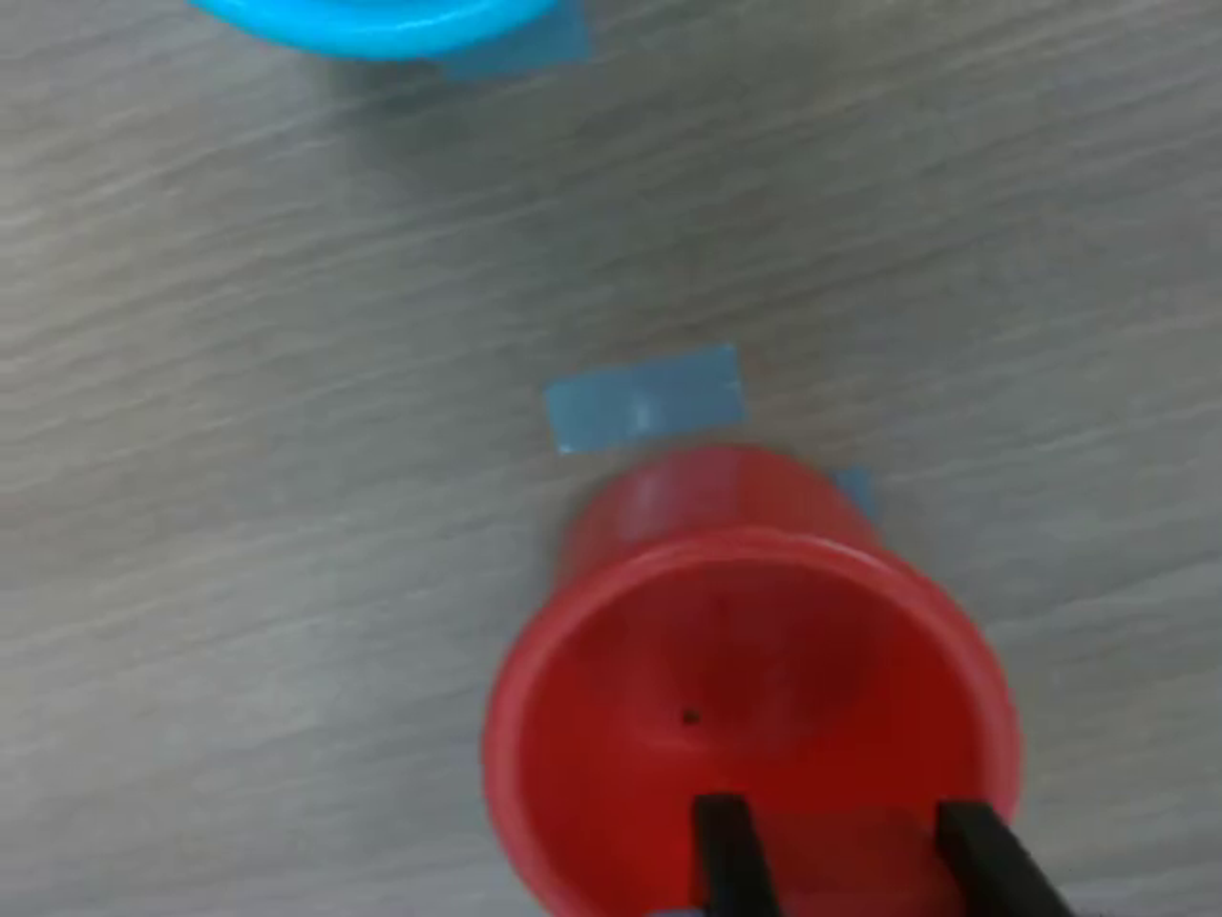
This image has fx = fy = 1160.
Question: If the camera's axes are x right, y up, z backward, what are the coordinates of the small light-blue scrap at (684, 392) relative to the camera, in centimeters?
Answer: 1.7, 1.6, -26.2

